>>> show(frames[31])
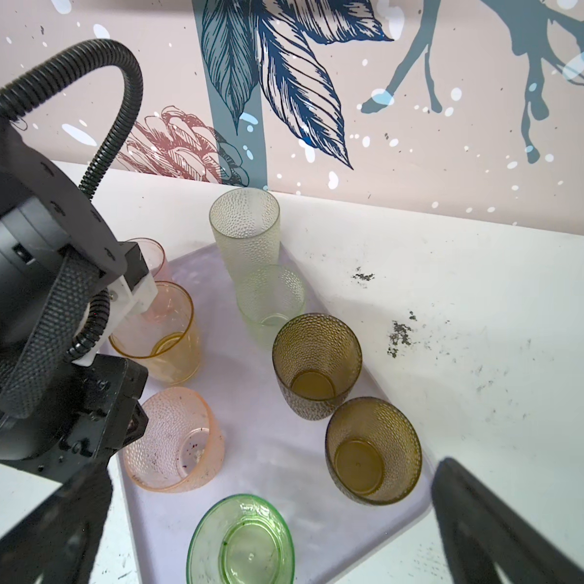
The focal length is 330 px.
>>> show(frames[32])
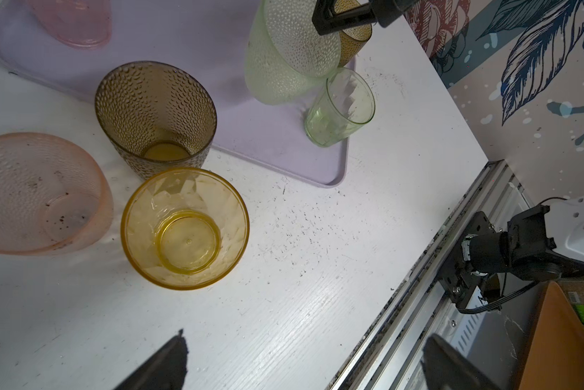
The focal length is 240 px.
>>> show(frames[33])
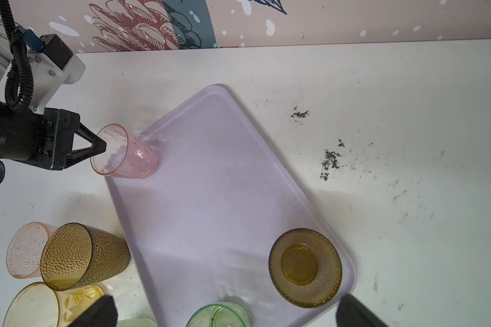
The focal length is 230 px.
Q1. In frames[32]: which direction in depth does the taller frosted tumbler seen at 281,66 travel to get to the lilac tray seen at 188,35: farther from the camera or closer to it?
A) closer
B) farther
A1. B) farther

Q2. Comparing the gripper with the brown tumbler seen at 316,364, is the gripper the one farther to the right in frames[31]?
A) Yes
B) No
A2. B) No

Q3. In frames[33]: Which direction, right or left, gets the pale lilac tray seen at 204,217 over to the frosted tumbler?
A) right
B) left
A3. B) left

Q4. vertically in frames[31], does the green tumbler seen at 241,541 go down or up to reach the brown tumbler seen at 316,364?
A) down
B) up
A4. B) up

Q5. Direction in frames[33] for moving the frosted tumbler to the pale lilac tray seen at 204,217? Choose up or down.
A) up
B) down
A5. B) down

